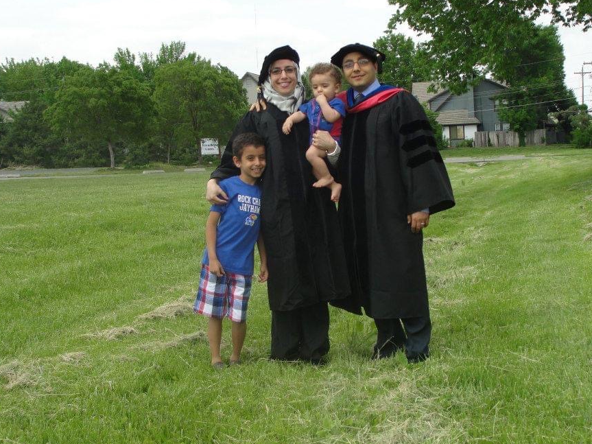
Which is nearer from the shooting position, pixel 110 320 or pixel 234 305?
pixel 234 305

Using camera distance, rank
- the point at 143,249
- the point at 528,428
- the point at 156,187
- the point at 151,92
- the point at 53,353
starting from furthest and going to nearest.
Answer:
the point at 151,92
the point at 156,187
the point at 143,249
the point at 53,353
the point at 528,428

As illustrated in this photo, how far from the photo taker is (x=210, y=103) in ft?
189

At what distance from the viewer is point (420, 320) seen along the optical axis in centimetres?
474

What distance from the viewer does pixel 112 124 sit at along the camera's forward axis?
52.0m

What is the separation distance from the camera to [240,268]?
4.91 metres

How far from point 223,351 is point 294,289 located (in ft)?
3.92

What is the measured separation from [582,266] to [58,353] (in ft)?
19.2

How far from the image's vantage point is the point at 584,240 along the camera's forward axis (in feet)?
30.5

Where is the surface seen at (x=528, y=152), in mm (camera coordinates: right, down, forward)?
(17435, -5195, 48158)

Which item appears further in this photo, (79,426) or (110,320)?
(110,320)

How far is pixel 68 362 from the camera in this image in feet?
17.4

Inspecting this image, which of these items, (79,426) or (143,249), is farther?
(143,249)

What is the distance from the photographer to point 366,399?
3.97 meters

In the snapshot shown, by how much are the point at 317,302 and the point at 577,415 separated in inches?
78.1

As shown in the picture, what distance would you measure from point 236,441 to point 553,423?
5.57ft

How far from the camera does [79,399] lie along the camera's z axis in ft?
14.0

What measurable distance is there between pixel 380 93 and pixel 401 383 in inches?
82.8

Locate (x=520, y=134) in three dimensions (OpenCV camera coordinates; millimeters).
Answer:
(21399, -8376, 61276)

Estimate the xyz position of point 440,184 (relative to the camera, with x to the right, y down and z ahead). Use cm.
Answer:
(102, -27, 455)

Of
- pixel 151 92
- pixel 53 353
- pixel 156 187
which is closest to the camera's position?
pixel 53 353

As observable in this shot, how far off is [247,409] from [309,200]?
5.23 feet

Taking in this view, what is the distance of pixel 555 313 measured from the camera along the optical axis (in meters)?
5.62
